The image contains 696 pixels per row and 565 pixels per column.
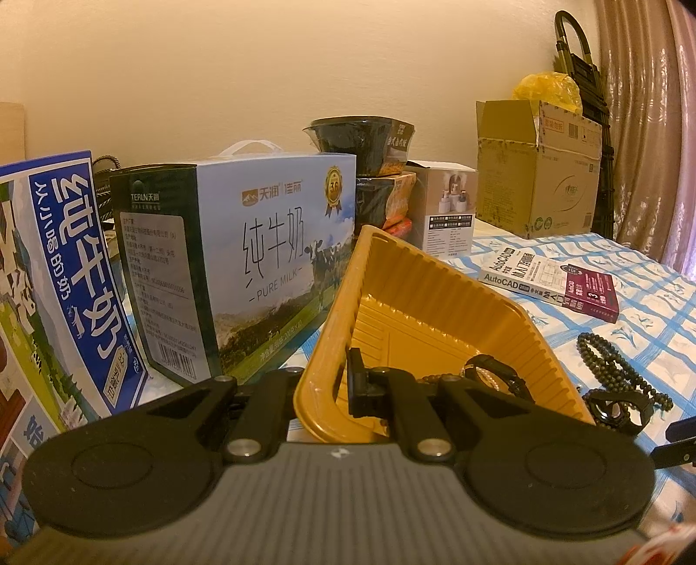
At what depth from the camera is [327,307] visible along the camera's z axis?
399 mm

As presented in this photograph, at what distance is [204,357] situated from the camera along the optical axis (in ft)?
0.77

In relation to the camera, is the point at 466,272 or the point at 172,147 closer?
the point at 466,272

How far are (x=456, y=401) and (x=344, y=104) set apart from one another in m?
1.14

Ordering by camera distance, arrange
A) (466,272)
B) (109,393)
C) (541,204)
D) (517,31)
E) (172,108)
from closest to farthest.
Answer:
(109,393)
(466,272)
(541,204)
(172,108)
(517,31)

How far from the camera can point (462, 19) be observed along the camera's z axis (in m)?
0.99

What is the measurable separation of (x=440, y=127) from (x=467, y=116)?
0.16 m

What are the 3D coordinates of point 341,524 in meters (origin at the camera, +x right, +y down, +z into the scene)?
(0.000, 0.039, 0.040)

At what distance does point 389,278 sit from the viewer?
0.33 metres

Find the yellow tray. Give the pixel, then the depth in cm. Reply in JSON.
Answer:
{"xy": [435, 304], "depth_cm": 33.9}

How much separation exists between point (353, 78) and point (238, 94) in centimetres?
40.6

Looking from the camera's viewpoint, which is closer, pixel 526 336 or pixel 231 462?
pixel 231 462

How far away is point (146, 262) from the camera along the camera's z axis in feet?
0.75

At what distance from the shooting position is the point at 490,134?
2.862 feet

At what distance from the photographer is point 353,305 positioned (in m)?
0.17

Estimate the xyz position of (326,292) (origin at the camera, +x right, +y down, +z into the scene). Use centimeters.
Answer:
(-1.5, 2.1, 38.8)

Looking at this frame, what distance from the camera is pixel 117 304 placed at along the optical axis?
239mm

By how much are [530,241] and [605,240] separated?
1.297ft
